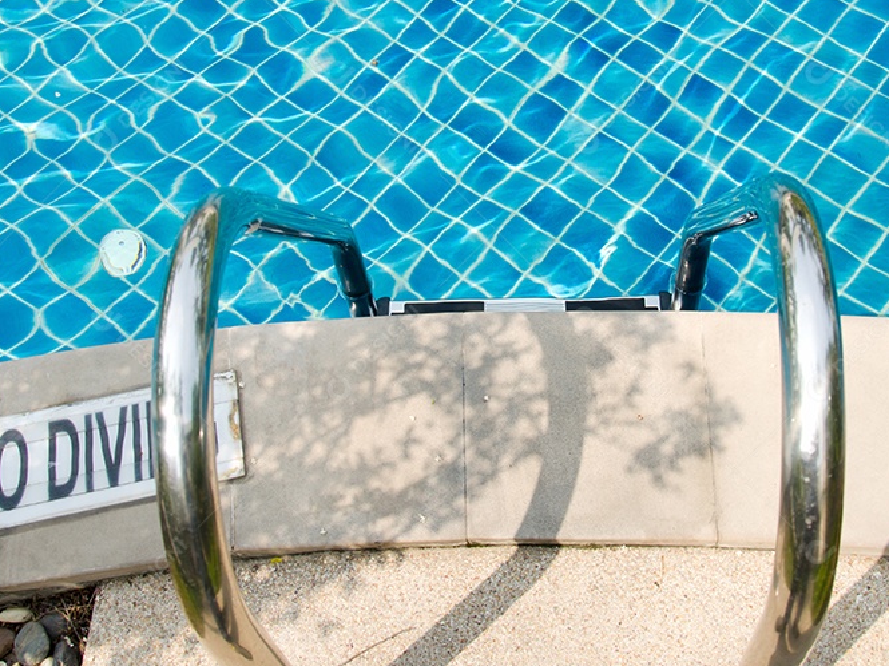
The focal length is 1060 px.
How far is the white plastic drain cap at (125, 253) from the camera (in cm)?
441.8
